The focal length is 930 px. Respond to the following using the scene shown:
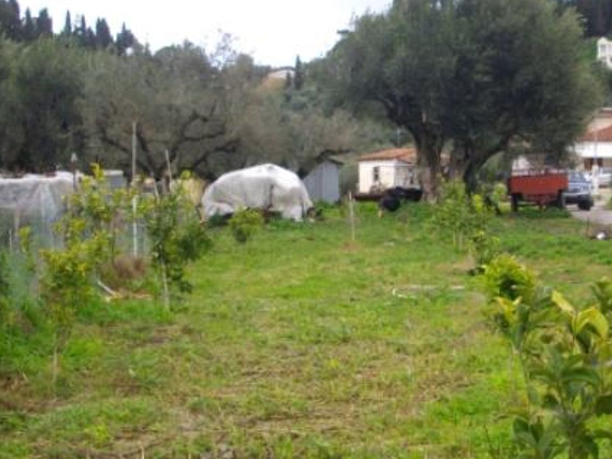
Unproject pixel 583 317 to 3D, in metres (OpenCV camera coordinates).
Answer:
(0.91, 0.29, 2.99)

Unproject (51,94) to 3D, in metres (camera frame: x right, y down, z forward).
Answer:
(-8.28, -4.44, 31.09)

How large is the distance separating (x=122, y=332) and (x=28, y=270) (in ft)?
4.05

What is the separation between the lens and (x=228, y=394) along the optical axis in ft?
23.2

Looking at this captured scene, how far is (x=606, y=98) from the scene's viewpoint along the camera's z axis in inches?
1380

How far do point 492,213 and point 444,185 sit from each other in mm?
7009

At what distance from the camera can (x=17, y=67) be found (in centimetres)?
3041

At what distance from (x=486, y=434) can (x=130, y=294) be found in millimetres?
8511

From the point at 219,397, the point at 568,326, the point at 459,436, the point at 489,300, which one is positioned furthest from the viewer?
the point at 219,397

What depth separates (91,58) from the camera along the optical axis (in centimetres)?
3184

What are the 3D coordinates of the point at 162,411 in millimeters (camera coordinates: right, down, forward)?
(-990, 1267, 6581)

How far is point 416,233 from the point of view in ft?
78.2

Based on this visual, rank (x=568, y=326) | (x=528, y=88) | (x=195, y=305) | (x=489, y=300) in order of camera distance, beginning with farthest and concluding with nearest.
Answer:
1. (x=528, y=88)
2. (x=195, y=305)
3. (x=489, y=300)
4. (x=568, y=326)

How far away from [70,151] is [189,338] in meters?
23.1

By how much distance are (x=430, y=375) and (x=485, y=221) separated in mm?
9512

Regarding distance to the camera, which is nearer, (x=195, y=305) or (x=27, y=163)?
(x=195, y=305)

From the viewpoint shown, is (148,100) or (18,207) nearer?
(18,207)

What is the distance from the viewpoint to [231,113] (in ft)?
100

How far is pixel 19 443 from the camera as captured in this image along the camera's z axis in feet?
19.2

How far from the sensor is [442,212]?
62.3 feet

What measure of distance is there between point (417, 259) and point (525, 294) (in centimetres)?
1399

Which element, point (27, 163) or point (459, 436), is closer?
point (459, 436)

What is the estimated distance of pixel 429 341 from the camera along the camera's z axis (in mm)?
8902
